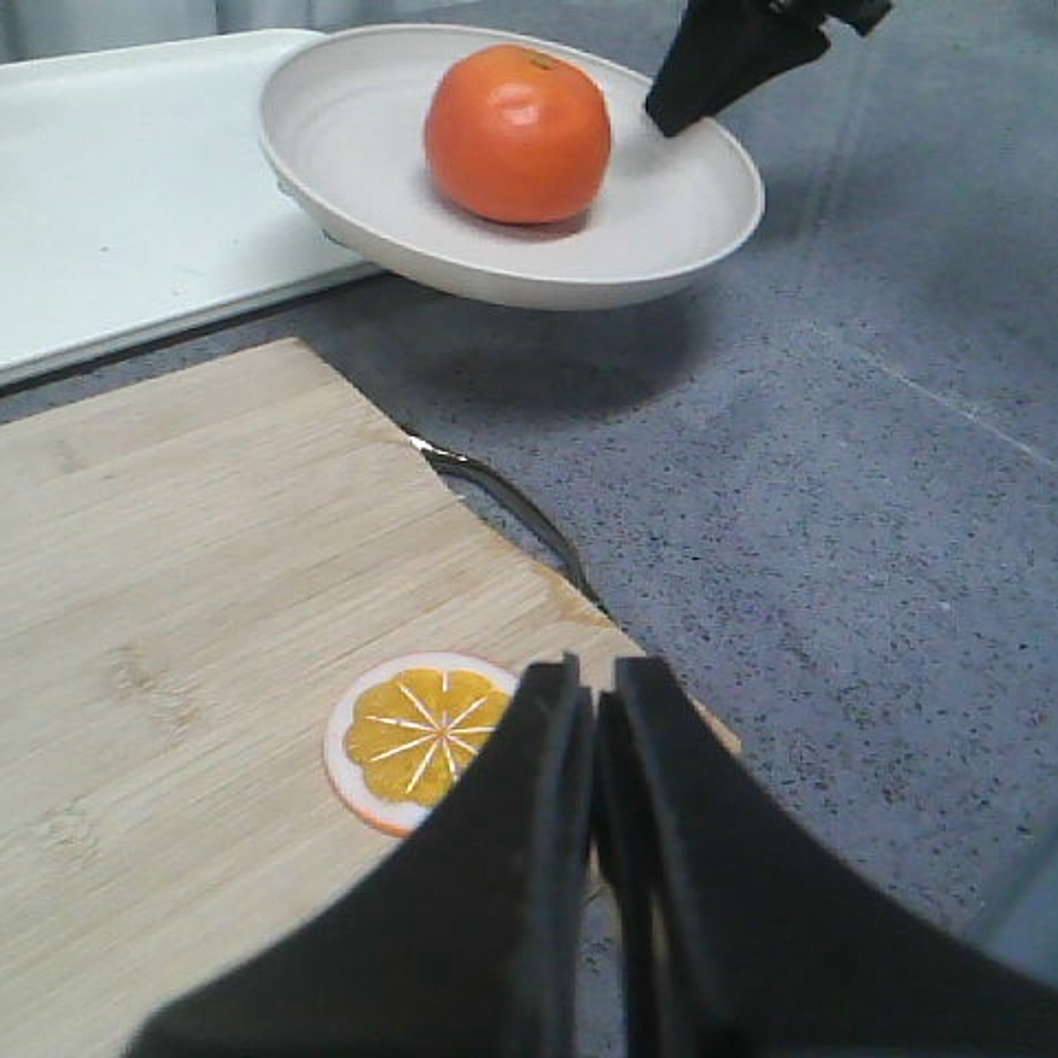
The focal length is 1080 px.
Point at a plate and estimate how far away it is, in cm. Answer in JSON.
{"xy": [344, 104], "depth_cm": 46.0}
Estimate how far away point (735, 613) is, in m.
0.36
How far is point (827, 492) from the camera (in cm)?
41.1
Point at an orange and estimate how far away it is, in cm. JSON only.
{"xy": [516, 133], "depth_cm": 41.6}
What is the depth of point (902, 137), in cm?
70.0
